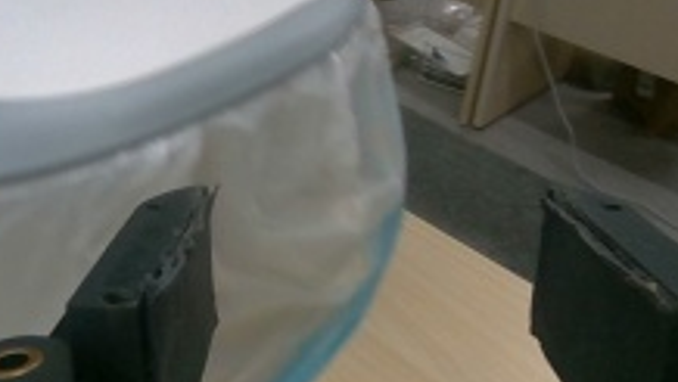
Operator: Where in the image do you see the white liner bag, and how far from the camera (in m)?
Robot: 278,200, 0.217 m
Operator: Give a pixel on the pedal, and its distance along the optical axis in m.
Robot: no pedal visible
